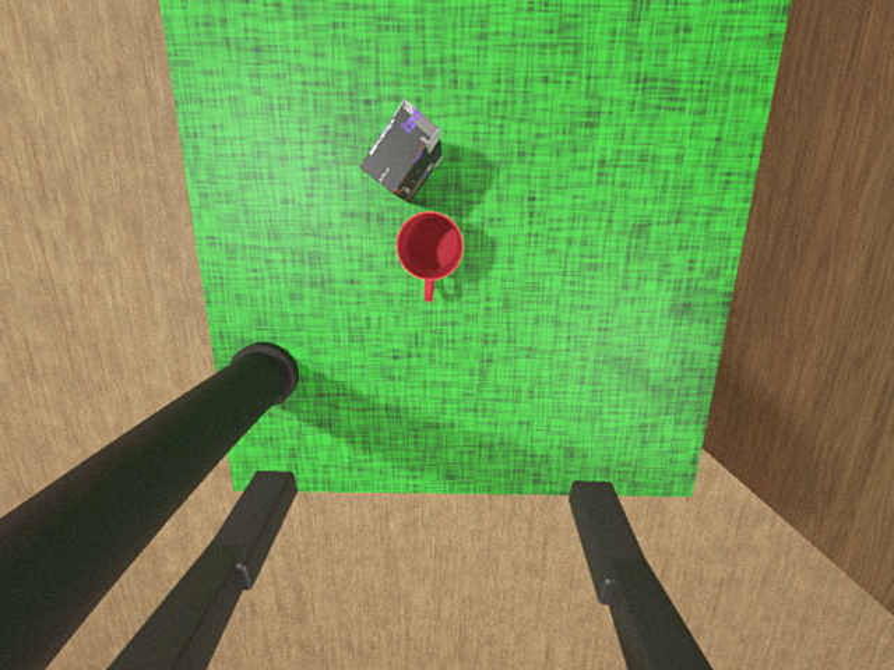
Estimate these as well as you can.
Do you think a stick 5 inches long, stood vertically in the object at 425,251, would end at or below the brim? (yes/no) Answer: No.
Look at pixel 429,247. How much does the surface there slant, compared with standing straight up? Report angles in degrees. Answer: 90
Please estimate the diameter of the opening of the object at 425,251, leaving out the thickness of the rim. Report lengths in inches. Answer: 3
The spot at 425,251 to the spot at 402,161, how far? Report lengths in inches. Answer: 7
